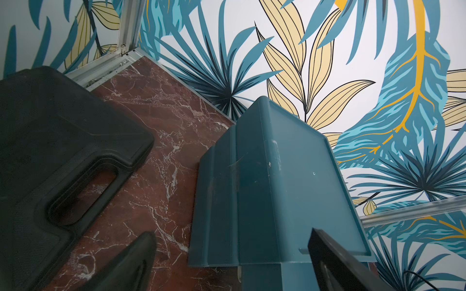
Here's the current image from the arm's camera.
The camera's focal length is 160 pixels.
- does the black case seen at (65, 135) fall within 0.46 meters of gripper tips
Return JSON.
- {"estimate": true}
